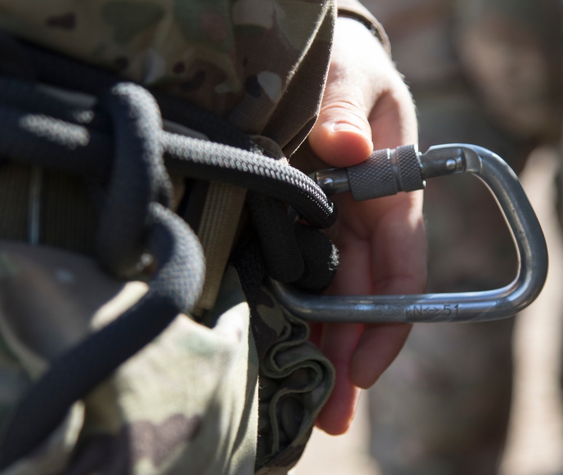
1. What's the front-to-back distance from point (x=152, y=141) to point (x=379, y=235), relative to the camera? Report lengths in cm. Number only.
14.5
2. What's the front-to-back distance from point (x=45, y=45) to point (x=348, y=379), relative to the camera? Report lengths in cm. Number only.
11.9
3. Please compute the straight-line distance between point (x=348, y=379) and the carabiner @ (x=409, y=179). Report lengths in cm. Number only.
9.9
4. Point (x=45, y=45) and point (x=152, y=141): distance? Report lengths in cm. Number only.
4.9
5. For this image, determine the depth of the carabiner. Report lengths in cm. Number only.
34.5
